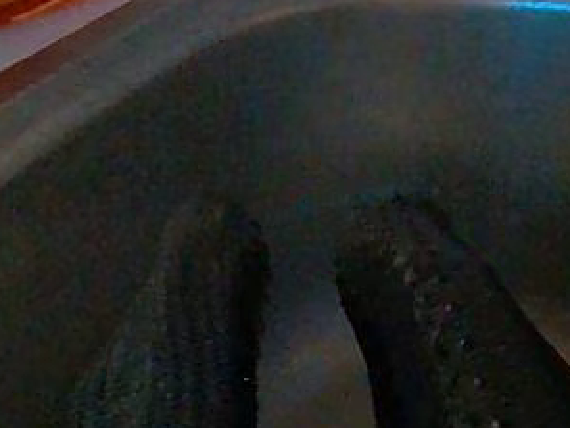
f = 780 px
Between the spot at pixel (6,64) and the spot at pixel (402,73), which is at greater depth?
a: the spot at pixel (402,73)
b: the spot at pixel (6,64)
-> a
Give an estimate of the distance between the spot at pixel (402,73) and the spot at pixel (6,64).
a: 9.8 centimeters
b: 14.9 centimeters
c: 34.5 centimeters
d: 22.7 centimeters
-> b
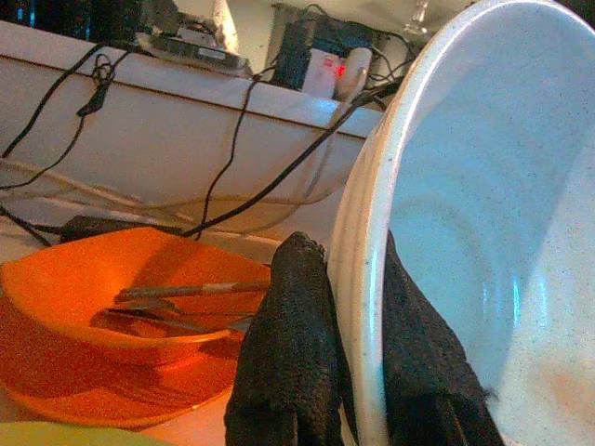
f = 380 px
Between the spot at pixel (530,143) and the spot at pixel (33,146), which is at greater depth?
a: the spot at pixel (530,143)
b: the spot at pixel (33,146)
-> b
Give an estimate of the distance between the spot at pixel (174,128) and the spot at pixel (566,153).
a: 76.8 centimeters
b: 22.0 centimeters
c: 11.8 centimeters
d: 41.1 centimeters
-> d
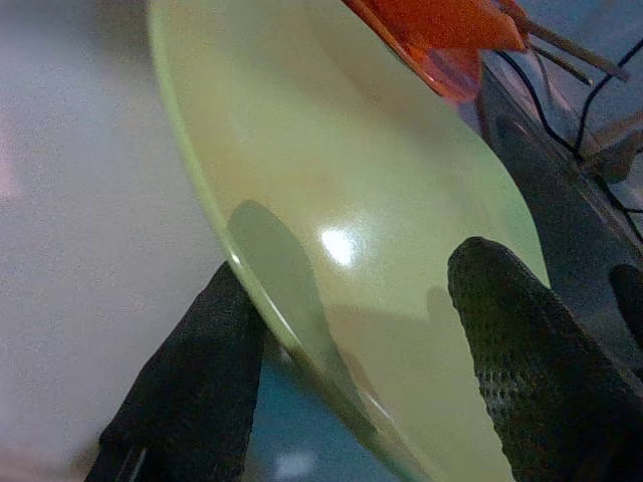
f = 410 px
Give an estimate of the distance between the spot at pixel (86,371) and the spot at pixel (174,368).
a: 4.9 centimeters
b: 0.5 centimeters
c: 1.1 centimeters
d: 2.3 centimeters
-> d
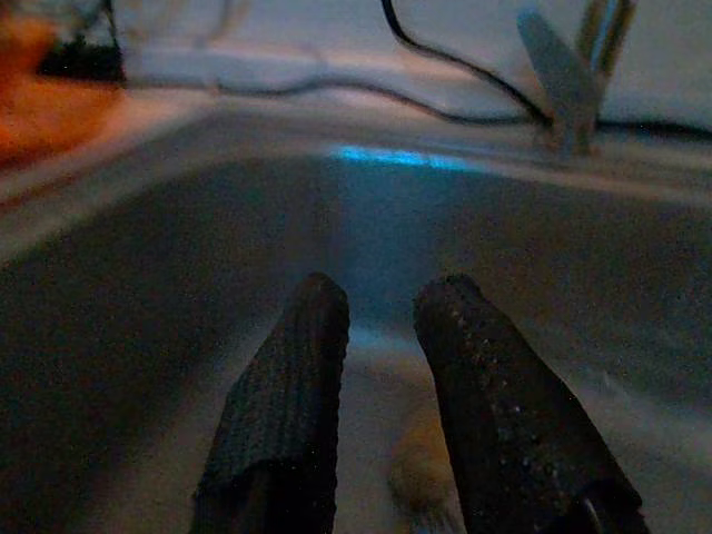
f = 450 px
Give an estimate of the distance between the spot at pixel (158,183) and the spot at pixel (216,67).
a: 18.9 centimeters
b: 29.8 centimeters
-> a
